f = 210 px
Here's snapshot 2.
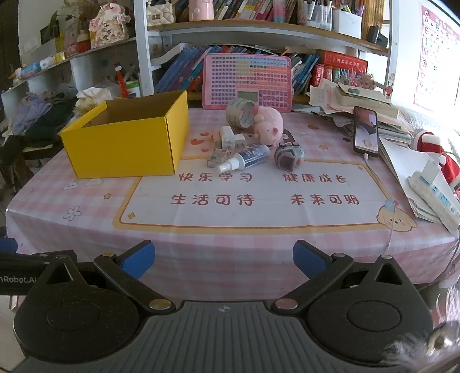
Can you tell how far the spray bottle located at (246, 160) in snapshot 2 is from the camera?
15.8 in
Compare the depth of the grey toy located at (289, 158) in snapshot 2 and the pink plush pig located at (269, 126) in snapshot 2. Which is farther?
the pink plush pig
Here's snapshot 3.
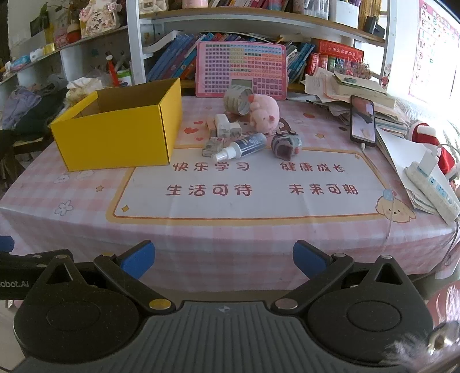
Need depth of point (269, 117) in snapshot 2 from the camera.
18.8 in
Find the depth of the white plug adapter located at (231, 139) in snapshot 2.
18.0 in
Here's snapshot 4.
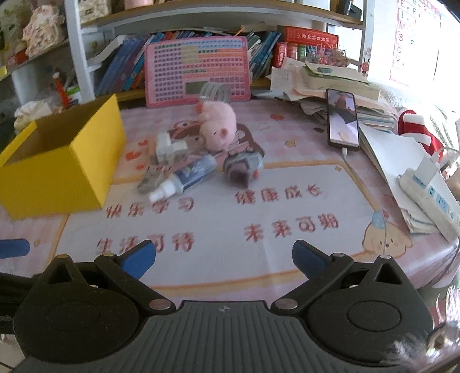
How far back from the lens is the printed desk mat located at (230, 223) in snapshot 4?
11.0 in
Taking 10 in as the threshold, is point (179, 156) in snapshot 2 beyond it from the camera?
yes
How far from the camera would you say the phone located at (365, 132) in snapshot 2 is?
18.5 in
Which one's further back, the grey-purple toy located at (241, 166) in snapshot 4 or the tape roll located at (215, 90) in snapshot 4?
the tape roll
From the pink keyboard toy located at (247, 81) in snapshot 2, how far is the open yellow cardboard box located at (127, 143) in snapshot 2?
20.3 in
